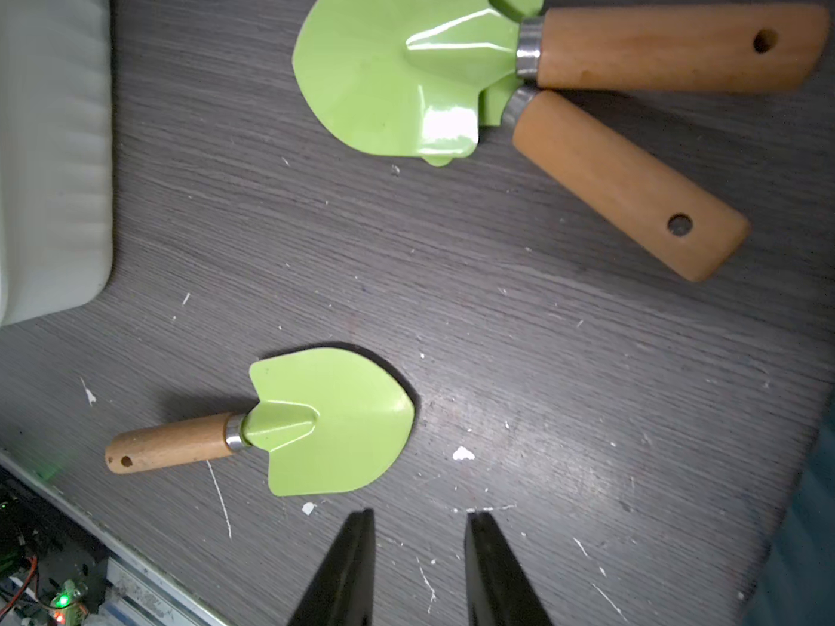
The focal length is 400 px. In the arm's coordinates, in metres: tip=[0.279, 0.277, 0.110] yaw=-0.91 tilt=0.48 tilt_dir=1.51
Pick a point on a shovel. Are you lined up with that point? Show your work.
Shovel: at (330, 419)
Where the gripper would land: (507, 389)
Offset right in the picture ≈ -0.089 m
Offset up in the picture ≈ -0.025 m
Picture right, in the arm's axes = (cos(yaw), sin(yaw)) = (cos(-0.91), sin(-0.91)) = (0.614, -0.790)
Picture up, in the arm's axes = (-sin(yaw), cos(yaw)) = (0.790, 0.614)
Move = offset right × picture right + offset up × picture up = -0.089 × (0.614, -0.790) + (-0.025) × (0.790, 0.614) = (-0.074, 0.055) m
Goal = tip + move = (0.279, 0.277) + (-0.074, 0.055) = (0.205, 0.332) m
Length of the move = √((-0.074)² + 0.055²) = 0.092 m
Lined up (within 0.02 m)? 0.092 ≥ 0.02, so no
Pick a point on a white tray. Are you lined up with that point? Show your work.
White tray: at (31, 265)
Where the gripper would land: (507, 389)
Offset right in the picture ≈ -0.235 m
Offset up in the picture ≈ 0.048 m
Picture right, in the arm's axes = (cos(yaw), sin(yaw)) = (cos(-0.91), sin(-0.91)) = (0.614, -0.790)
Picture up, in the arm's axes = (-sin(yaw), cos(yaw)) = (0.790, 0.614)
Move = offset right × picture right + offset up × picture up = -0.235 × (0.614, -0.790) + 0.048 × (0.790, 0.614) = (-0.106, 0.215) m
Goal = tip + move = (0.279, 0.277) + (-0.106, 0.215) = (0.173, 0.492) m
Length of the move = √((-0.106)² + 0.215²) = 0.240 m
Lined up (within 0.02 m)? 0.240 ≥ 0.02, so no
